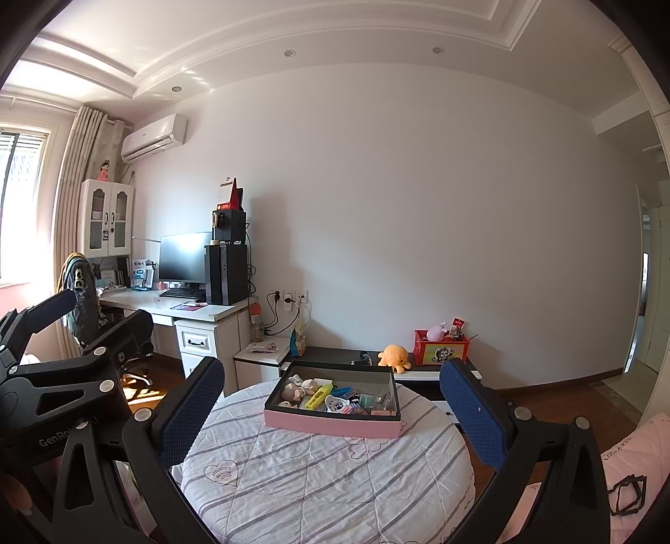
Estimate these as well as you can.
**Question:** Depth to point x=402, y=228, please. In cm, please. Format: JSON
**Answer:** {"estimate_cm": 159.2}

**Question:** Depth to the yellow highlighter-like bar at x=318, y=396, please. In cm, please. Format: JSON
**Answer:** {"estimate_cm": 54.3}

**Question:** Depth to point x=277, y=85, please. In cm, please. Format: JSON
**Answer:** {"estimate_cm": 158.4}

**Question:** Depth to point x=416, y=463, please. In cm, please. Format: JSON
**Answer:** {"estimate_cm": 36.9}

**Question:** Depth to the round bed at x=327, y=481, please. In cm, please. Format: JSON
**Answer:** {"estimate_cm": 33.9}

